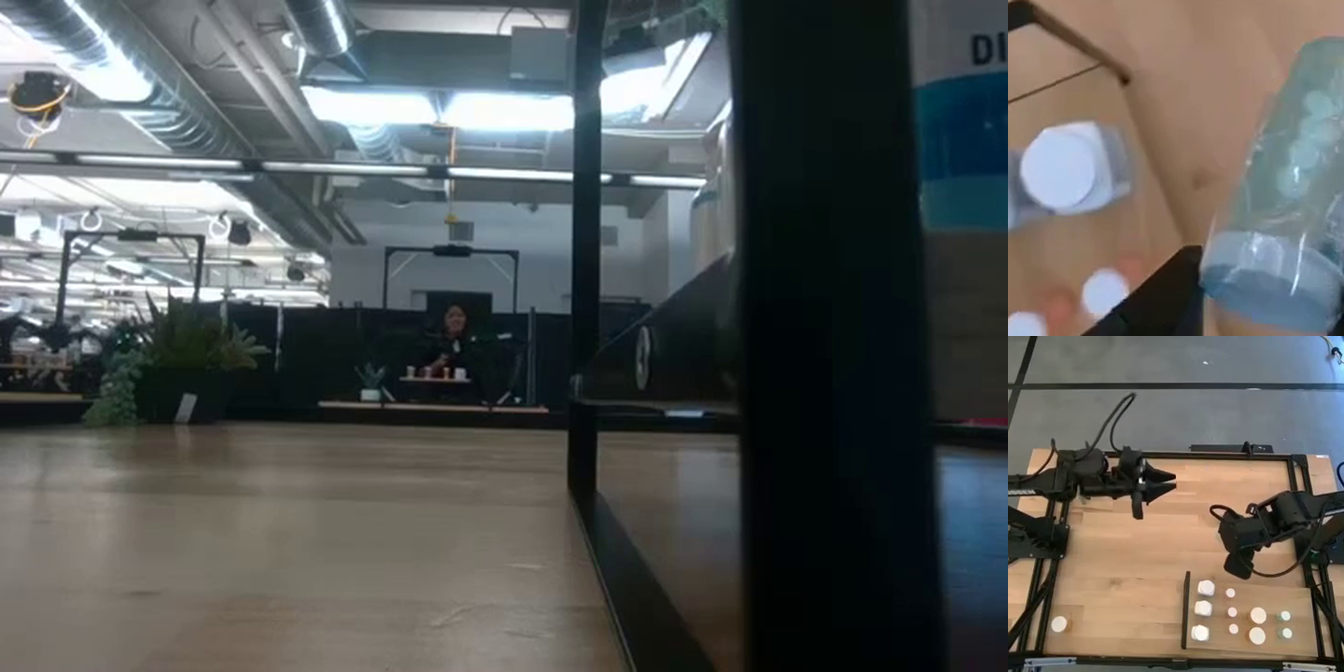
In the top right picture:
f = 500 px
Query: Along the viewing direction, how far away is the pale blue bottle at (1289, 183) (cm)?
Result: 9.4 centimeters
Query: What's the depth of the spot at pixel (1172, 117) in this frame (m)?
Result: 0.383 meters
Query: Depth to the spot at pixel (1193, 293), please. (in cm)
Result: 8.1 centimeters
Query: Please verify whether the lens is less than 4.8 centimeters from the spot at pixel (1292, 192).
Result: no
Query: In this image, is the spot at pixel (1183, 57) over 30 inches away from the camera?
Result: no
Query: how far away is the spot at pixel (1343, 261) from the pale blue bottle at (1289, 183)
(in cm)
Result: 1.8 centimeters
